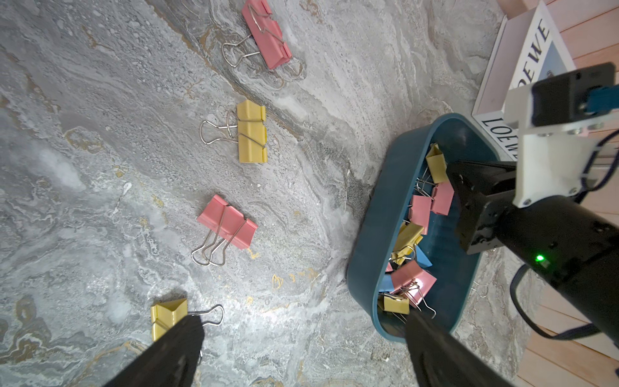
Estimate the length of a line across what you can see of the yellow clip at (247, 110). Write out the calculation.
True size ≈ 2.6 cm
Edges: (237, 110), (265, 110)
Apparent size = 265 - 237 = 28 px
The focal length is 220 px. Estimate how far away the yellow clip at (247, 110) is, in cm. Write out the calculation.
Depth = focal length × true size / apparent size = 220 × 2.6 / 28 = 20.4 cm
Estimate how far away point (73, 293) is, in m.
0.168
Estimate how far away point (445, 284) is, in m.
0.299
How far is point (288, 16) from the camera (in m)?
0.213
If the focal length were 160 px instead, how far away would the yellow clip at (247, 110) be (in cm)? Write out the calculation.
Depth = focal length × true size / apparent size = 160 × 2.6 / 28 = 14.9 cm
